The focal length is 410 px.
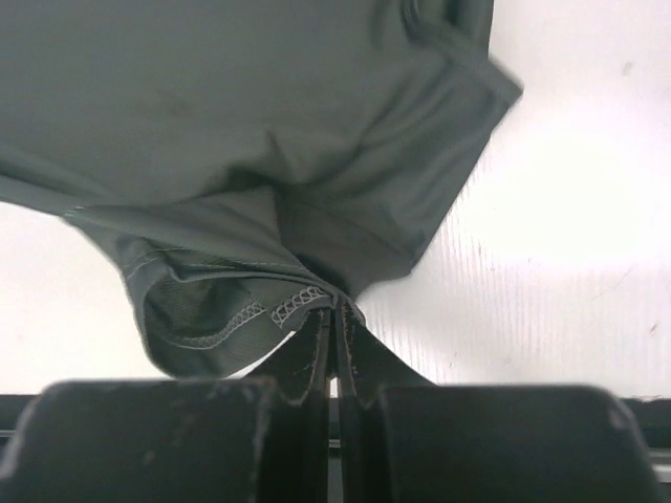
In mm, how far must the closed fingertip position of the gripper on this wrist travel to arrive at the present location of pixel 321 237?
90

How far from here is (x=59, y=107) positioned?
262mm

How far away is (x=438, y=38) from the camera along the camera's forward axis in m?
0.216

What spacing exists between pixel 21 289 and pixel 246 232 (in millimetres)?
213

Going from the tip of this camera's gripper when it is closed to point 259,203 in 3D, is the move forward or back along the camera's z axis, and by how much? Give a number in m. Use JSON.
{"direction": "forward", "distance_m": 0.077}

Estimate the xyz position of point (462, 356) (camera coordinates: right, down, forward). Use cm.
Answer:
(7.5, 5.9, 24.3)

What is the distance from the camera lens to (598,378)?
231 mm

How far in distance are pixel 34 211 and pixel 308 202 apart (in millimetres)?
203

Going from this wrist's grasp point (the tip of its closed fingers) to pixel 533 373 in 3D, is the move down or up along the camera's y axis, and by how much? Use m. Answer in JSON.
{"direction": "down", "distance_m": 0.050}

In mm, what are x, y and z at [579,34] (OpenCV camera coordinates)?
(130, -119, 216)

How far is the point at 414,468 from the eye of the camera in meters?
0.029

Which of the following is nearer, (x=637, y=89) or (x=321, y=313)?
(x=321, y=313)

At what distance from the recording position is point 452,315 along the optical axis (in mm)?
242

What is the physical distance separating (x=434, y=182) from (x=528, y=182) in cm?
5.3

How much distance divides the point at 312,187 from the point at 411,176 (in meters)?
0.056

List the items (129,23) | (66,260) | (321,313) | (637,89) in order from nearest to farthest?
(321,313)
(637,89)
(129,23)
(66,260)

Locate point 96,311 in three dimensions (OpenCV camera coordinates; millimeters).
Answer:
(-168, 38, 285)

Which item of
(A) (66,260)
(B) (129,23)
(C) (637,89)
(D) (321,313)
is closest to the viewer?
(D) (321,313)

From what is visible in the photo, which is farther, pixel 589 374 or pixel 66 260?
pixel 66 260

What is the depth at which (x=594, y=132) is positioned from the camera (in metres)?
0.219

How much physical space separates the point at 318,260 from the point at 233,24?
146 millimetres

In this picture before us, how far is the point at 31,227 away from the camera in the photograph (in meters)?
0.287

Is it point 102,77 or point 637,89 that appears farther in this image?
point 102,77

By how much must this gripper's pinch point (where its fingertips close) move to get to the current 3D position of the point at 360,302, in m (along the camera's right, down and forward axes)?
(0.016, 0.010, 0.101)

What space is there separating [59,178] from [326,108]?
0.589 ft

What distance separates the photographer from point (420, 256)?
0.237 meters

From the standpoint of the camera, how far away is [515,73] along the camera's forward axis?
224 millimetres
